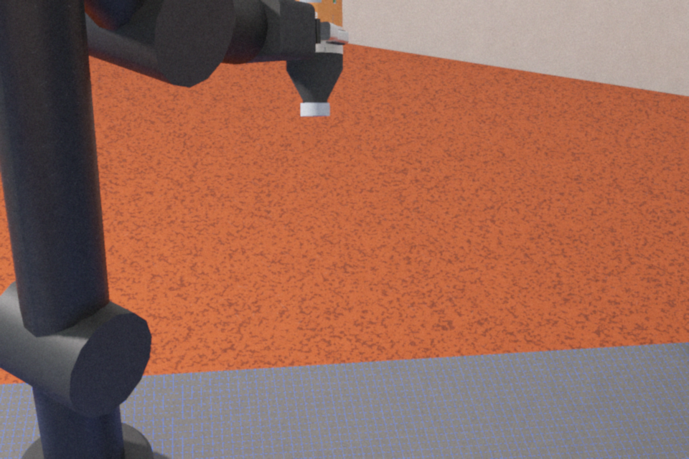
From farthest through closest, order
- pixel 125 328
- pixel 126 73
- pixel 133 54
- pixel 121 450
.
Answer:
1. pixel 126 73
2. pixel 121 450
3. pixel 125 328
4. pixel 133 54

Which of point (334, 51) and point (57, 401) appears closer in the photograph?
point (57, 401)

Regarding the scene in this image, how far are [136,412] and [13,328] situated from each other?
25.1 centimetres

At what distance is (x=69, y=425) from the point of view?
0.885 metres

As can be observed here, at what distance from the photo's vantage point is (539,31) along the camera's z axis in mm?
3416

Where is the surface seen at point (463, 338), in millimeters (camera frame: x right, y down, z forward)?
(262, 240, 2230)

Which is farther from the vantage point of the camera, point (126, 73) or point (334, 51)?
point (126, 73)

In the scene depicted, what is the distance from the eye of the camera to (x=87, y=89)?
2.480 feet

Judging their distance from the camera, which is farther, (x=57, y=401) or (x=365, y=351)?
(x=365, y=351)

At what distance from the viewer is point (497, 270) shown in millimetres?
2459

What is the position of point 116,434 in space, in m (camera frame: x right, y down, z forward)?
(-0.207, 0.187, 0.925)

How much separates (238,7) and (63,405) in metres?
0.375

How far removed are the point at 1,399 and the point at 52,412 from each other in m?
0.228

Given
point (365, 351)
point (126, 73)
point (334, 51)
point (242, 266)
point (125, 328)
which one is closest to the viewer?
point (125, 328)

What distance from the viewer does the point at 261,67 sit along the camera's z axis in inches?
135.63

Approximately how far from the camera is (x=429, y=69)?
136.88 inches

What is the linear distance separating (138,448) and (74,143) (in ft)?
1.153

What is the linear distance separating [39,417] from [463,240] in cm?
177.1

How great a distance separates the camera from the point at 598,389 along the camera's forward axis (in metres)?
1.126

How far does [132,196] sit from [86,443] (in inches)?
72.67

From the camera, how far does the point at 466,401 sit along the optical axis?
3.613 feet

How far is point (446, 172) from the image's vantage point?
2867 millimetres

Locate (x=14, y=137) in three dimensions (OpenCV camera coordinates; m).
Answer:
(-0.241, -0.067, 0.742)
